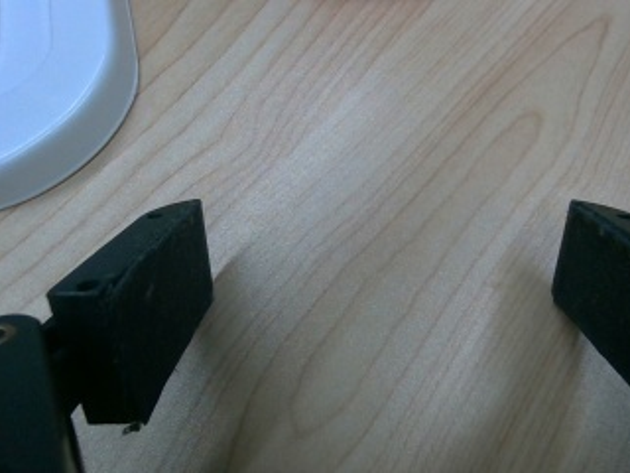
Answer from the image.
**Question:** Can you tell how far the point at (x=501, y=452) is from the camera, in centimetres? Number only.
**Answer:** 8.3

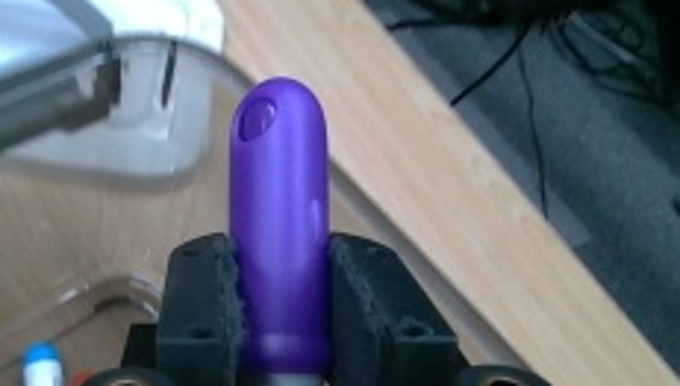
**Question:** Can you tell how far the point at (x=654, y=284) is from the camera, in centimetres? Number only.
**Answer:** 144.7

